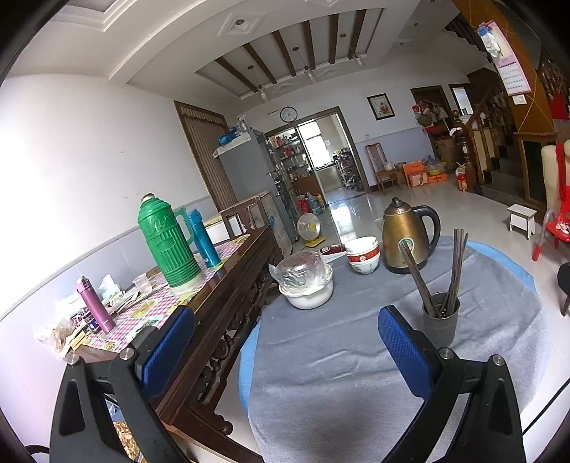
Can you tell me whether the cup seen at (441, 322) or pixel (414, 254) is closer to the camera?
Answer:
the cup seen at (441, 322)
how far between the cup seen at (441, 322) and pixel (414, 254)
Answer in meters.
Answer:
0.332m
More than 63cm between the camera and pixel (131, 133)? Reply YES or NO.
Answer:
YES
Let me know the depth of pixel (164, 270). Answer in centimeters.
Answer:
62.8cm
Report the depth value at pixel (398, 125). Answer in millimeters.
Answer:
3802mm
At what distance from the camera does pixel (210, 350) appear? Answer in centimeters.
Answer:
49.9cm
